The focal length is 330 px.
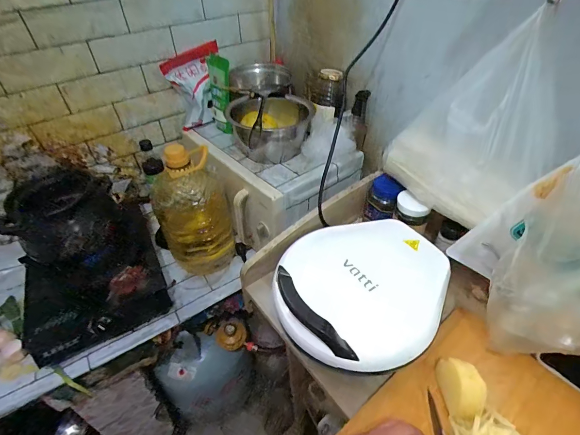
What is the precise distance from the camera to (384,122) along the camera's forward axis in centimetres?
75.5

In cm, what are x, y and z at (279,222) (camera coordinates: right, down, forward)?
(-2.4, 1.2, 75.2)

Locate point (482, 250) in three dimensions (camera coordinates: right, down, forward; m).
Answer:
(0.320, 0.055, 0.543)

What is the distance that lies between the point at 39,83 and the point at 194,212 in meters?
0.47

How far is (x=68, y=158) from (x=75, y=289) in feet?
1.11

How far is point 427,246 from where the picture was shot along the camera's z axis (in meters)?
0.60

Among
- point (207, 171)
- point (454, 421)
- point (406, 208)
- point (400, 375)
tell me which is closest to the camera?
point (454, 421)

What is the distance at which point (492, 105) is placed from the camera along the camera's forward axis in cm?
48.3

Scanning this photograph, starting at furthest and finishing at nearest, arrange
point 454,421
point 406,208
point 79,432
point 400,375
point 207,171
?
point 79,432 → point 207,171 → point 406,208 → point 400,375 → point 454,421

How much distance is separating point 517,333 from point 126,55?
98.2cm

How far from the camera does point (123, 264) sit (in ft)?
2.60

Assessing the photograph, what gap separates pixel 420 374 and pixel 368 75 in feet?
2.05

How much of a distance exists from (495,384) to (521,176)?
31.3cm

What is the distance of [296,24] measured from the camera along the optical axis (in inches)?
35.77

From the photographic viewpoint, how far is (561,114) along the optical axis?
1.485 feet

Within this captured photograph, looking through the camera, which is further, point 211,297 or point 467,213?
point 211,297

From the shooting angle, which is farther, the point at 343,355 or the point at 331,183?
the point at 331,183

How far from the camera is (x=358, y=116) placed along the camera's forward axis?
2.627 ft

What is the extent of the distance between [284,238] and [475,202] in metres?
0.34

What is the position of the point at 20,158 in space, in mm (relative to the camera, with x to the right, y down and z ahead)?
(-651, -141, 793)

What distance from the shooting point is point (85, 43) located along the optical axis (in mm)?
754

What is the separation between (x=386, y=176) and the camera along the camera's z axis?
709 mm

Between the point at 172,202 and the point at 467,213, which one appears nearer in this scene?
the point at 467,213
